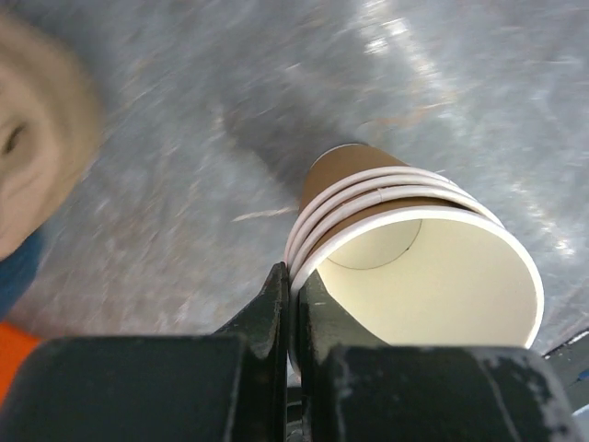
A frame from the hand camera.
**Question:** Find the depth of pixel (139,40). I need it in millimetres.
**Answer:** The depth is 188 millimetres.

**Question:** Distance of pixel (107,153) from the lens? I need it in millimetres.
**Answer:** Close to 214 millimetres.

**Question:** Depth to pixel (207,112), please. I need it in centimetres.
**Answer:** Roughly 21.0 centimetres from the viewpoint.

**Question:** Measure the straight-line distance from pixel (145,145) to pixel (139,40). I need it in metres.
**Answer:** ~0.058 metres

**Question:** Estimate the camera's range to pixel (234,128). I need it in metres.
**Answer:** It's roughly 0.216 metres from the lens.

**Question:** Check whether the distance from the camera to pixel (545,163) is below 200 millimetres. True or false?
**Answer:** false

